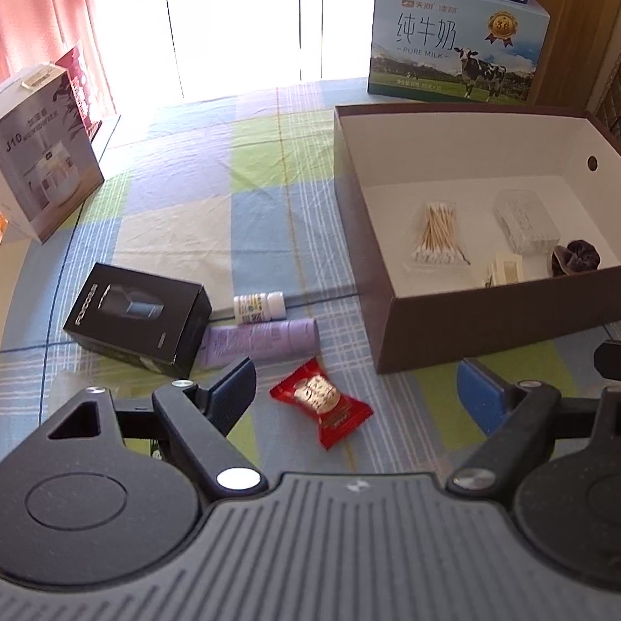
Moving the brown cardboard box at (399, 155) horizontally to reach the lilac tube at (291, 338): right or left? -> Left
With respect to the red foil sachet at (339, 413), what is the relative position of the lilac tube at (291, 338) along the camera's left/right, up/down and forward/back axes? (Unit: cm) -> Left 4.2 cm, up 5.3 cm and forward 3.8 cm
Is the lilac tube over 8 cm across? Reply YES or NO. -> NO
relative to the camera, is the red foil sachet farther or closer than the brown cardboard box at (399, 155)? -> Closer
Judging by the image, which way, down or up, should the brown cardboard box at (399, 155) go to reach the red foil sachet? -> Down
